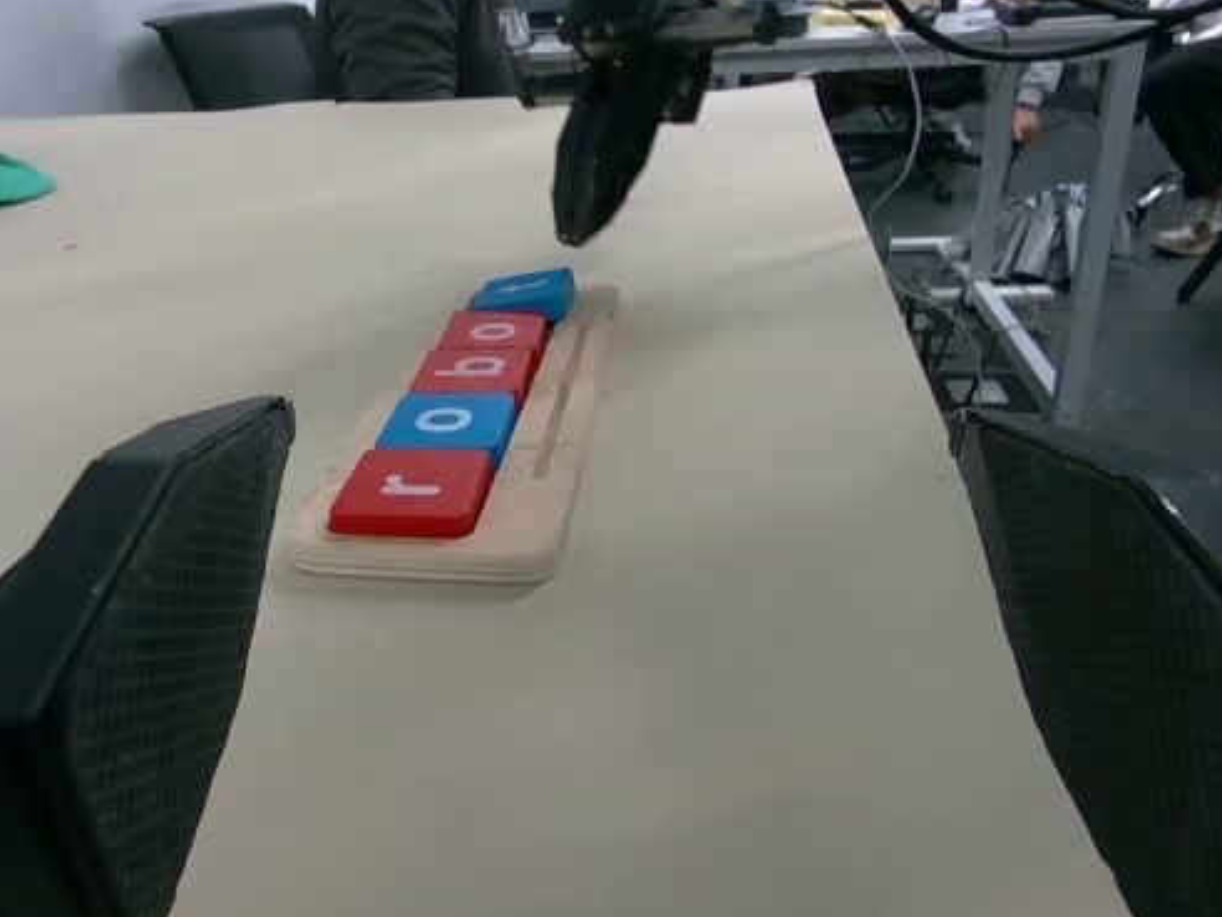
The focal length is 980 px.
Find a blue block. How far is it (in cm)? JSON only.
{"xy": [545, 294], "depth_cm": 31.3}
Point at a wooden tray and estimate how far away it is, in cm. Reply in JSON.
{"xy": [517, 542], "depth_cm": 19.7}
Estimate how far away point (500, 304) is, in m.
0.314
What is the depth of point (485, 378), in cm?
26.2
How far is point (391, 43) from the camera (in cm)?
93.2
